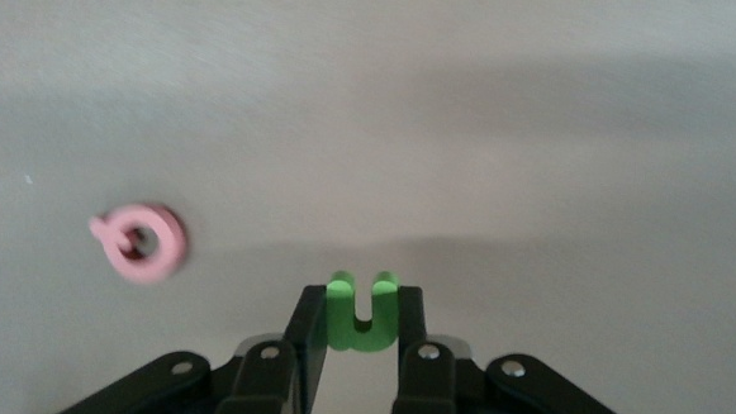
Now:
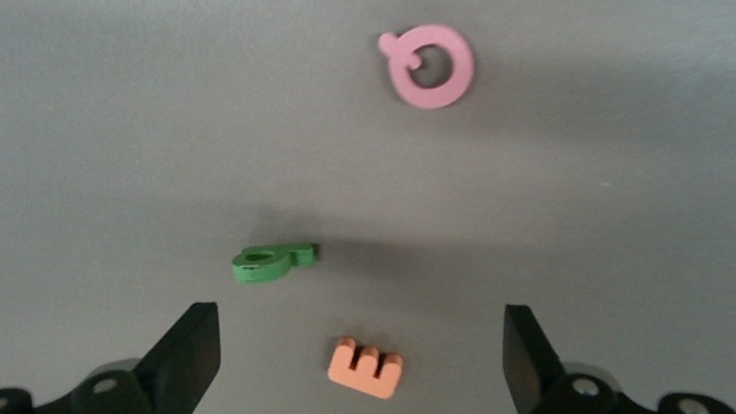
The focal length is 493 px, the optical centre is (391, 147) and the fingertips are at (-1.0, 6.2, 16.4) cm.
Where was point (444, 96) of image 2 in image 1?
[156, 272]
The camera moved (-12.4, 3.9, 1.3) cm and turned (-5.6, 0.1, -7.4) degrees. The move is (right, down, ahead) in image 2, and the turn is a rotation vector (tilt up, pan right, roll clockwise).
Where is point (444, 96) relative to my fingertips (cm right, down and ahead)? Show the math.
In image 1: (156, 272)
Lens distortion: small
Corrected for the turn = (156, 272) rotated by (5.6, -0.1, 7.4) degrees = (148, 191)
Parallax in x = 148 − 444 = -296 px
Pixels from centre = 148 − 391 = -243 px
Depth = (focal length × move right − pixels from centre × move ahead) ÷ parallax = (493 × (-12.4) − (-243) × 1.3) ÷ (-296) = (-6113.2 − (-315.9)) ÷ (-296) = -5797.3 ÷ (-296) = 19.6 cm
Right of the camera = (x − centre x) × depth ÷ focal length = (444 − 391) × 19.6 ÷ 493 = 2.1 cm
Down from the camera = (y − centre y) × depth ÷ focal length = (96 − 147) × 19.6 ÷ 493 = -2.0 cm
Offset = (right, down, depth) − fingertips = (2.1, -2.0, 19.6) − (-1.0, 6.2, 16.4) = (3.1, -8.2, 3.2) cm
Between the fingers? no
